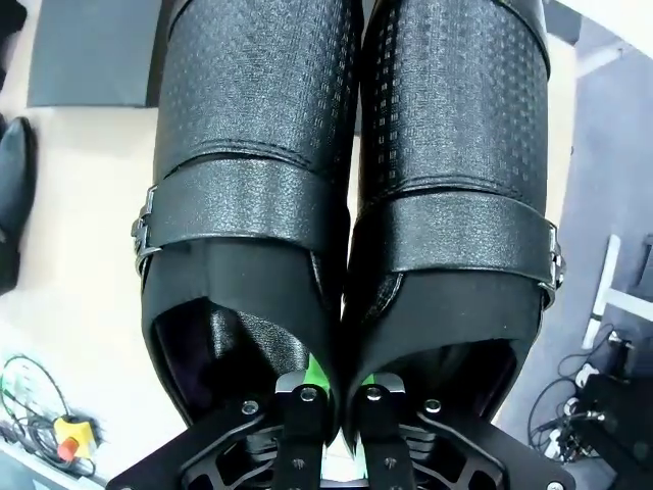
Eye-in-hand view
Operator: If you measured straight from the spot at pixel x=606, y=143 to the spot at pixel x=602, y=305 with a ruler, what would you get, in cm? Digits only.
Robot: 67.4
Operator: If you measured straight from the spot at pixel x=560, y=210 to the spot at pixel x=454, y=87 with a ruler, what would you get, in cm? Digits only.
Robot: 38.7
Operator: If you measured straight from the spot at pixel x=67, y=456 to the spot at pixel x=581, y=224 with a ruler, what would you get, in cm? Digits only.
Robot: 173.8
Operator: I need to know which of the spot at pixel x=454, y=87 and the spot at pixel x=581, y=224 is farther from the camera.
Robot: spot at pixel x=581, y=224
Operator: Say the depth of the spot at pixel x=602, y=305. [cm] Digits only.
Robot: 122.9
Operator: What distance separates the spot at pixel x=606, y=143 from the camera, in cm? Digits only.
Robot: 116.5
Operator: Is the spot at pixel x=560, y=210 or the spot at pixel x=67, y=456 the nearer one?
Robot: spot at pixel x=560, y=210
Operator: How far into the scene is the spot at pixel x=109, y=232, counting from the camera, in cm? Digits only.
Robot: 41.9
